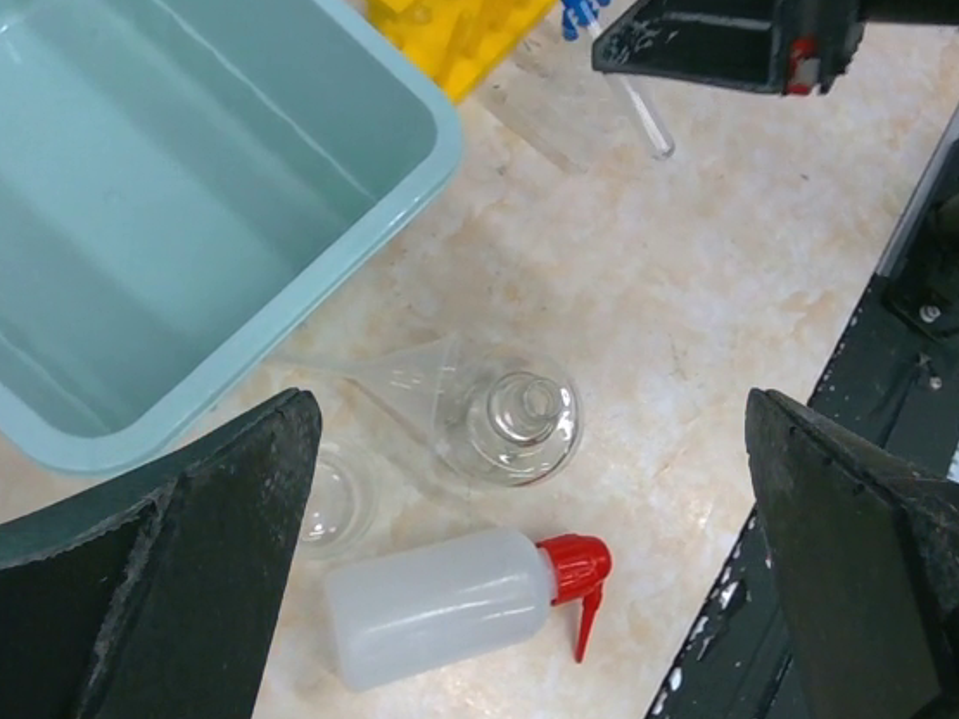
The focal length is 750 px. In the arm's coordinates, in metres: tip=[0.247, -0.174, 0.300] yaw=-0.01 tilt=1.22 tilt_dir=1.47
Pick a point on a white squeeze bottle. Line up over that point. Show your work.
White squeeze bottle: pixel (443, 602)
Where the gripper would land: (402, 514)
Error right in the image ≈ 0.017 m
Error up in the image ≈ -0.044 m
Image right, in the arm's axes = (cos(yaw), sin(yaw)) = (cos(-0.01), sin(-0.01)) = (1.000, -0.010)
Image up, in the arm's axes = (-sin(yaw), cos(yaw)) = (0.010, 1.000)
Move = error right · image right + error up · image up = 0.017 · (1.000, -0.010) + (-0.044) · (0.010, 1.000) = (0.017, -0.044) m
Goal = tip + move = (0.247, -0.174) + (0.017, -0.044) = (0.264, -0.218) m
Distance to move = √(0.017² + (-0.044)²) = 0.047 m
Lined up before the move (within 0.02 m)? 0.047 ≥ 0.02, so no
